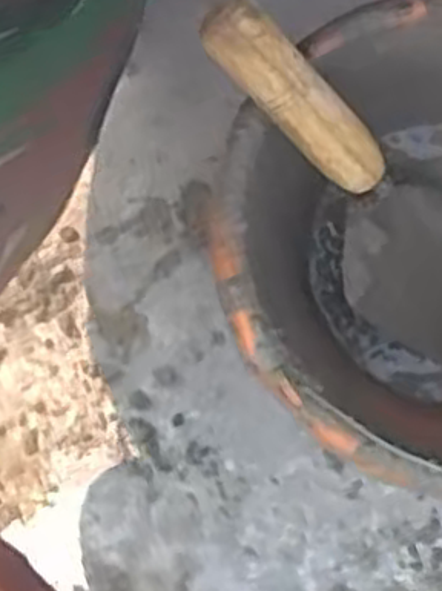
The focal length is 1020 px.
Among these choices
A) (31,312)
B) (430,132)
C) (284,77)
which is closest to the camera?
(284,77)

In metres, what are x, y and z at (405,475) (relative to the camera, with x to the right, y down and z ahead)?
(0.090, 0.087, 0.498)

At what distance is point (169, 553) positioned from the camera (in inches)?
26.66

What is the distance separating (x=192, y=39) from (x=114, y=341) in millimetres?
214

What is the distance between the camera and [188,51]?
0.696 m

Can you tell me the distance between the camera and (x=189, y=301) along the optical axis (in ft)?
2.267

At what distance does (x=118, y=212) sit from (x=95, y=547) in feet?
0.726

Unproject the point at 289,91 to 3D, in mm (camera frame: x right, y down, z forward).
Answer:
(33, -100, 493)

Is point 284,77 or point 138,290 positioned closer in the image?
point 284,77

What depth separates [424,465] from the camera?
0.490 metres

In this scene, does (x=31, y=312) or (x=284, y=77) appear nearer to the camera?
(x=284, y=77)

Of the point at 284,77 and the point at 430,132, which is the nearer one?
the point at 284,77

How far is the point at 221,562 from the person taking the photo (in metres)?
0.674

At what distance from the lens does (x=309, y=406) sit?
500 mm

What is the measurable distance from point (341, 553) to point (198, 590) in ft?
0.312

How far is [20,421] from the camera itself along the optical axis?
0.696 metres

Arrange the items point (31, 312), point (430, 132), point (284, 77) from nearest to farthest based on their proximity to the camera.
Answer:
point (284, 77), point (430, 132), point (31, 312)

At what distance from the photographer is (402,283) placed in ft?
1.983

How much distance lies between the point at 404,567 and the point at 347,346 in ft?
0.496

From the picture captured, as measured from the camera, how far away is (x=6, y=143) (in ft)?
1.376

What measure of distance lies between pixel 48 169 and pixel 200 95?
0.910 feet

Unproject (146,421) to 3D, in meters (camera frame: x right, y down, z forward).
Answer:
(-0.049, 0.083, 0.687)

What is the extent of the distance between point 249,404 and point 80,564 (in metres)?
0.150
